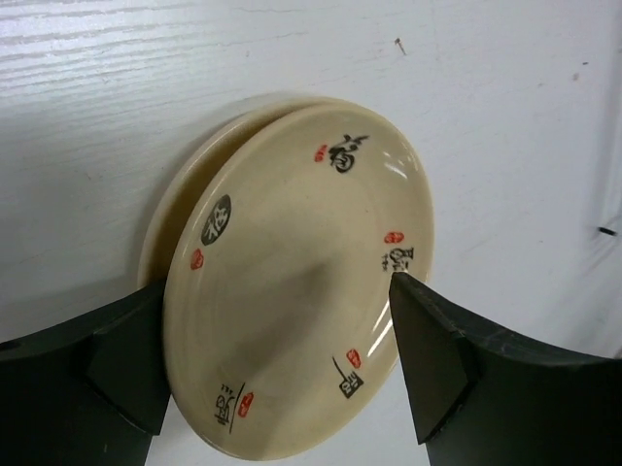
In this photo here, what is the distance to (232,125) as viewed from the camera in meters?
0.148

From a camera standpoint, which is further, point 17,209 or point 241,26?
point 241,26

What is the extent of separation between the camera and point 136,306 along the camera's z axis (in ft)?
0.341

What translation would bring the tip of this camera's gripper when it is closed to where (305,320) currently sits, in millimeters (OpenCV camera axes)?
(6, 23, 31)

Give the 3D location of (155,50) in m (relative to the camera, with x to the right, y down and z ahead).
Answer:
(-0.050, -0.063, 0.128)

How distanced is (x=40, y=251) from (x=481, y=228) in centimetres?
26.6

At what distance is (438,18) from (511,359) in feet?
0.639

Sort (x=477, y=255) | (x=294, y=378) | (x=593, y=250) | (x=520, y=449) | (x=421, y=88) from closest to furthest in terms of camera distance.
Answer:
(x=520, y=449) → (x=294, y=378) → (x=421, y=88) → (x=477, y=255) → (x=593, y=250)

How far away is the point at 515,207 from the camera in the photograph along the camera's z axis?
0.980ft

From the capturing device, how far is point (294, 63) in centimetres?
15.9

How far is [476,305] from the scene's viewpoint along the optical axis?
30.5 cm

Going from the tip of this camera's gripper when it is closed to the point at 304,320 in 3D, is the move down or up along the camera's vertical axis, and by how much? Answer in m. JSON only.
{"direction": "down", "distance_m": 0.023}

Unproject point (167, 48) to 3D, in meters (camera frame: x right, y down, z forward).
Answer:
(-0.047, -0.065, 0.130)

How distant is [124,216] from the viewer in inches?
5.37

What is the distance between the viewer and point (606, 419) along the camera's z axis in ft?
0.153

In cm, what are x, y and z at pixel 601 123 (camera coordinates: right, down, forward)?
(27.6, -10.5, 35.0)

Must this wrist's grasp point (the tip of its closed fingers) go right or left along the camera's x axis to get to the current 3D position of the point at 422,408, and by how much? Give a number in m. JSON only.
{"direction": "right", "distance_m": 0.040}

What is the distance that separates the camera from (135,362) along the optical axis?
0.101 metres

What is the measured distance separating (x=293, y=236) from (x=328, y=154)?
0.037 metres

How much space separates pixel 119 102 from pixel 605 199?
0.483 meters

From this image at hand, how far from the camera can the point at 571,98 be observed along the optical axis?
1.004ft

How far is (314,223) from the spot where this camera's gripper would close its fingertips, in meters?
0.031

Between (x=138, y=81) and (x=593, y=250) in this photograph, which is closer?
(x=138, y=81)

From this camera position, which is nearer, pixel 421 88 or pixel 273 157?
pixel 273 157

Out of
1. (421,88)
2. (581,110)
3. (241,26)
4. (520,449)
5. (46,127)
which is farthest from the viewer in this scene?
(581,110)

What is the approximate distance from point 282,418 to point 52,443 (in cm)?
11.5

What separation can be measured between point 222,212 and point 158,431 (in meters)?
0.073
